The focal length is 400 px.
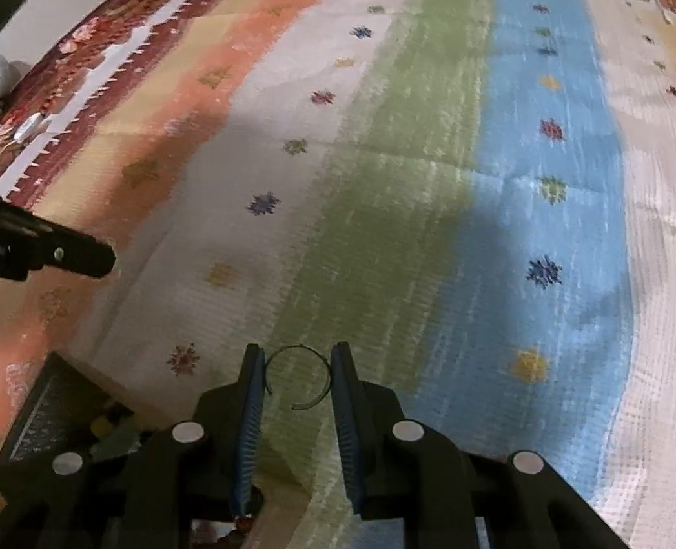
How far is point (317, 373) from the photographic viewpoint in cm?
21.0

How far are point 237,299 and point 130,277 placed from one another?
9.1 centimetres

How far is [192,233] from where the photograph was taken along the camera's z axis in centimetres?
27.0

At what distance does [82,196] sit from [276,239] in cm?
21.7

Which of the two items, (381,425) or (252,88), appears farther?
(252,88)

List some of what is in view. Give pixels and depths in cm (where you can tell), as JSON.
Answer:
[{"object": "bedspread", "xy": [429, 168], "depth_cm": 26.1}, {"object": "thin dark wire hoop", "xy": [300, 361]}]

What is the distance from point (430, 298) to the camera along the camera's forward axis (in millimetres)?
219

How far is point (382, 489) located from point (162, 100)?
1.386ft

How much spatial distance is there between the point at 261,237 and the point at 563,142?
0.761 ft

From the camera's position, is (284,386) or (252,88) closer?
(284,386)

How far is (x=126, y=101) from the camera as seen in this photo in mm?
387

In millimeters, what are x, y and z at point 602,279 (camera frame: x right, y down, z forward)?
(160, 4, 200)

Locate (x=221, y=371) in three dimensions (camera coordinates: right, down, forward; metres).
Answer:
(-0.067, 0.057, 0.219)

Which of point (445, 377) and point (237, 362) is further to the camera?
point (237, 362)

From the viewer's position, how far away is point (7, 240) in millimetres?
93

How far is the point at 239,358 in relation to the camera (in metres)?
0.22

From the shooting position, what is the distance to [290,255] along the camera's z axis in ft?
0.81

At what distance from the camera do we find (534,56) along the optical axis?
0.30 metres
